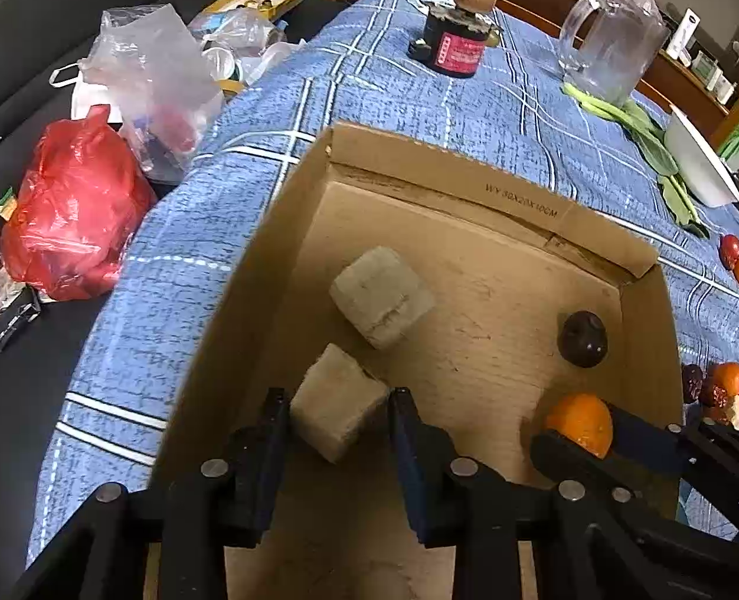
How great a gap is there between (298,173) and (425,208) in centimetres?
7.5

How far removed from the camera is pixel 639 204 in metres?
0.216

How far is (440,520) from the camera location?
0.214 feet

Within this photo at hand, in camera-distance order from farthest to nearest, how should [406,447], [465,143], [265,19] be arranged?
[265,19]
[465,143]
[406,447]

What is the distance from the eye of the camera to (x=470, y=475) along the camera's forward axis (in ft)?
0.241

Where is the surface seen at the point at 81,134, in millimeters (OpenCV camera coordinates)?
(-383, -228, 337)

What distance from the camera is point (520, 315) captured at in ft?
0.546

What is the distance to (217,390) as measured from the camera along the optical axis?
0.109m

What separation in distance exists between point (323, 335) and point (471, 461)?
8.2 centimetres

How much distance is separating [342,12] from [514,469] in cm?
44.1

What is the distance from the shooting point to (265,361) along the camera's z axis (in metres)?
0.136

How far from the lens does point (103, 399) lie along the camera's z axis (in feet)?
0.364

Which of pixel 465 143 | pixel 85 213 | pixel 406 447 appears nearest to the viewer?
pixel 406 447

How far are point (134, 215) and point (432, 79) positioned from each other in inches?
16.46

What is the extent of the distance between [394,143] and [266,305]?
3.65 inches

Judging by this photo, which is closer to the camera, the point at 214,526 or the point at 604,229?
the point at 214,526

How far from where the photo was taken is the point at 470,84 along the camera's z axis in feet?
0.762

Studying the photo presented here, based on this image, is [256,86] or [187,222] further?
[256,86]

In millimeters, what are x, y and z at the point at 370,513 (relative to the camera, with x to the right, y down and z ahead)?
(2, 77, 115)

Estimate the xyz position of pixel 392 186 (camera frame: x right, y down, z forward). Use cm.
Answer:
(1.2, -5.8, 17.8)

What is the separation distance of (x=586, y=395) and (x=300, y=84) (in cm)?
22.2

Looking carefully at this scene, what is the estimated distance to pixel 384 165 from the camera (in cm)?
16.7

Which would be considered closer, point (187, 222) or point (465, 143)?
point (187, 222)
